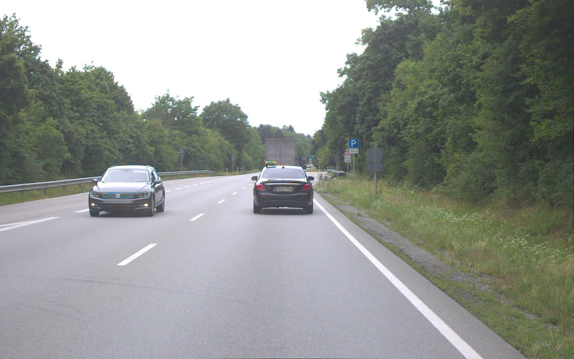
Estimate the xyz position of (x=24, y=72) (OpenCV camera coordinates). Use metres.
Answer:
(-13.46, -5.29, 52.90)

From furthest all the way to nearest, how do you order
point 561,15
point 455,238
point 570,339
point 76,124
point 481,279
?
1. point 76,124
2. point 561,15
3. point 455,238
4. point 481,279
5. point 570,339

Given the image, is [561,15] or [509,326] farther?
[561,15]

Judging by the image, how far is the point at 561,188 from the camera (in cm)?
2561

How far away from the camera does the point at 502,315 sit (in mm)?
10467

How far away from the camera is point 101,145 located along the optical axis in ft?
253

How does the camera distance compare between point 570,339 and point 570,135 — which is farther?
point 570,135

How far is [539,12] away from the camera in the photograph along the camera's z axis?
2061cm

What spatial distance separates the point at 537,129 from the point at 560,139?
3652 mm

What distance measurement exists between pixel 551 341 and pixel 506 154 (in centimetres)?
2355

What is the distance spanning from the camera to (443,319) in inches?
396

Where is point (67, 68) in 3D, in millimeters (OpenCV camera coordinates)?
(-16746, -8186, 78679)

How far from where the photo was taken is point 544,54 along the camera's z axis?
2531 centimetres

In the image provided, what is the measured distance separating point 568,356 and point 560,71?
16.3 m

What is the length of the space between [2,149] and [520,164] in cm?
3034

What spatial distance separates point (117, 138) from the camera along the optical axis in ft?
256

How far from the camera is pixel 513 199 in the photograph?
102 feet

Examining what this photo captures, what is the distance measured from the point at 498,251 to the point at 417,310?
6856 millimetres

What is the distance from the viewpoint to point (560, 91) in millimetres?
27140

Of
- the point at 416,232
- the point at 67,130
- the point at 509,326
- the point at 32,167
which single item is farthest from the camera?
the point at 67,130

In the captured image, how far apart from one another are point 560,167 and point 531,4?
18.5ft

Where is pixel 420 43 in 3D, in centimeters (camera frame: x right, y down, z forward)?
(1021, -991, 7725)

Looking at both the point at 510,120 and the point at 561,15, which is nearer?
the point at 561,15
